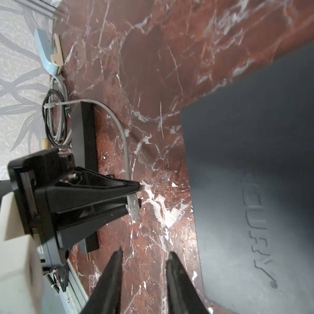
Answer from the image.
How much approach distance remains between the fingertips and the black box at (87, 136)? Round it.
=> That'd be 27 cm.
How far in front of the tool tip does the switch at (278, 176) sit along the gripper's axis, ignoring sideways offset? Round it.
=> 3 cm ahead.
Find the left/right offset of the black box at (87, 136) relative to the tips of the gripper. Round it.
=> My estimate is 10 cm left.
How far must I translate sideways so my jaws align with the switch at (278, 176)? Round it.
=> Roughly 9 cm right.
